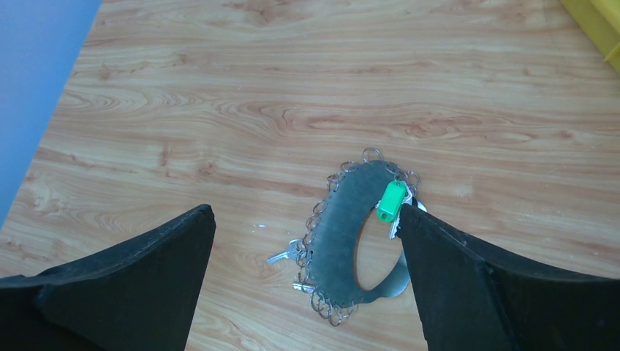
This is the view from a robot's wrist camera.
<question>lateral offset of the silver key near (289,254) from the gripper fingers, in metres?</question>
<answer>0.015m left.</answer>
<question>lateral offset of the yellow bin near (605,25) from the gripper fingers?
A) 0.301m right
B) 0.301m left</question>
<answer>A)</answer>
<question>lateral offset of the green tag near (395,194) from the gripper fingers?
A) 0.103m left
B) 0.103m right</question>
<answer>B)</answer>
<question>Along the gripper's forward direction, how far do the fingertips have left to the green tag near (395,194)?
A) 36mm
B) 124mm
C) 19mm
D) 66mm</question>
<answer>B)</answer>
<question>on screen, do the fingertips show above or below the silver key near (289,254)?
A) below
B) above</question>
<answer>B)</answer>
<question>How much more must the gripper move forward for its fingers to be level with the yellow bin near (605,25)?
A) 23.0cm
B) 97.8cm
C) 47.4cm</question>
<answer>A)</answer>
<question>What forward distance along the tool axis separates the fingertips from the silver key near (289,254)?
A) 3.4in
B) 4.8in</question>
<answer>A)</answer>
